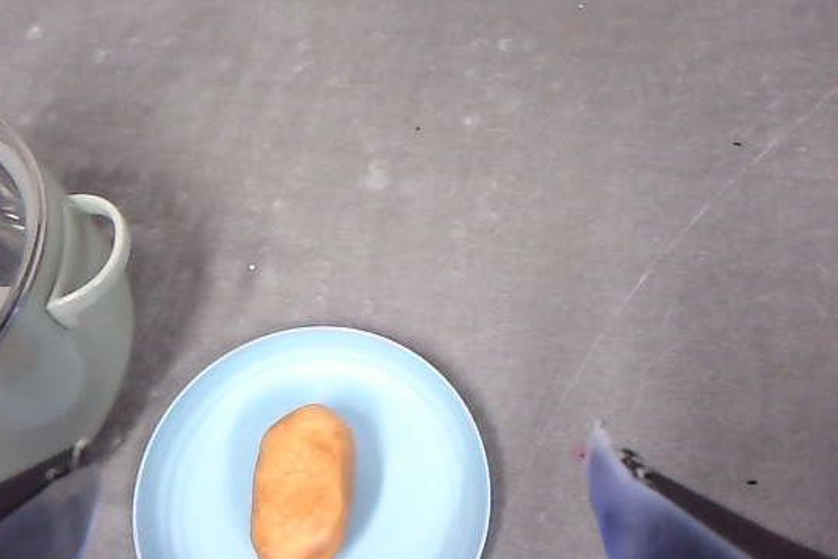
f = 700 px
the plate at (431, 483) along-axis offset from fingertips (inches) ... 9.1
fingertip-to-potato distance (inches) ... 9.2
